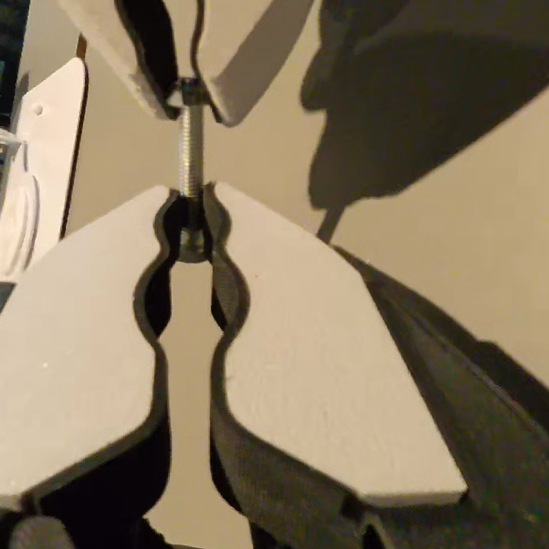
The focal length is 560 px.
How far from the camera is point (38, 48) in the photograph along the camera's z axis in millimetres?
418

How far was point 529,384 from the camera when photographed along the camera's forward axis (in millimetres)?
112

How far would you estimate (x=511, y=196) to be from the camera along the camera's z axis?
0.388 feet

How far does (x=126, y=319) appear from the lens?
0.086 meters

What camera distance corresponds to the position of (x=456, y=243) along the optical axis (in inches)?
4.95

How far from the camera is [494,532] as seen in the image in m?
0.068
